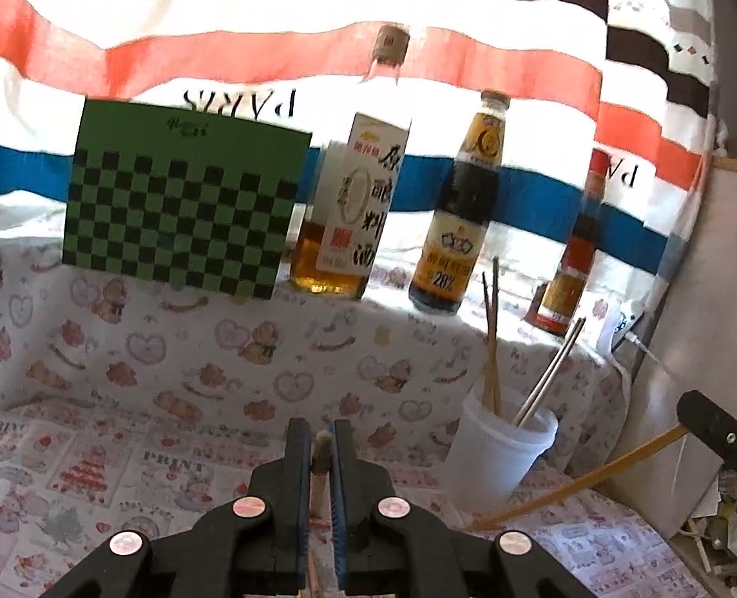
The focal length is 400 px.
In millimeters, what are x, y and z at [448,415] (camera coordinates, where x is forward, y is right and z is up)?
(409, 89, -124)

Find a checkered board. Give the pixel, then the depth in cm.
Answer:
(181, 201), 25.1 cm

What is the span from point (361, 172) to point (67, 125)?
10.81 inches

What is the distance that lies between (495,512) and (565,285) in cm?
28.2

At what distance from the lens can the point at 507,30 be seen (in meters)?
0.345

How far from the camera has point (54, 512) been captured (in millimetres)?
175

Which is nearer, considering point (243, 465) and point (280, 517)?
point (280, 517)

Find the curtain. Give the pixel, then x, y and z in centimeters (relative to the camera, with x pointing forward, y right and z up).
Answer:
(252,53), at (32.4, -10.4, 24.6)

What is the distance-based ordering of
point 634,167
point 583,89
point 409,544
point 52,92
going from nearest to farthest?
point 409,544, point 52,92, point 583,89, point 634,167

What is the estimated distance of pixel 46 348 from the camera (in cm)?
26.1

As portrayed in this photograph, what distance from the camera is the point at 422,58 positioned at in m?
0.337

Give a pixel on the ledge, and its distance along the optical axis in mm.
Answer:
(187, 336), 298 mm

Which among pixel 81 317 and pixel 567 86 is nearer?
pixel 81 317

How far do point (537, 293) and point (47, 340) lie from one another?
551 mm

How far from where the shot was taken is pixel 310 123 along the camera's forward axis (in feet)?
1.154

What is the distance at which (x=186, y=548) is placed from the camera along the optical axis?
55 mm

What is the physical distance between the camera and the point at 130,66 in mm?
270

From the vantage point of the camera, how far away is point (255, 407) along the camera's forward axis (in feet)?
1.111

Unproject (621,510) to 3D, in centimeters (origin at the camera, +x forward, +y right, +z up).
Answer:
(39.4, 35.1, -26.6)

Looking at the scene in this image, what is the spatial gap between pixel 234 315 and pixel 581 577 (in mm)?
399
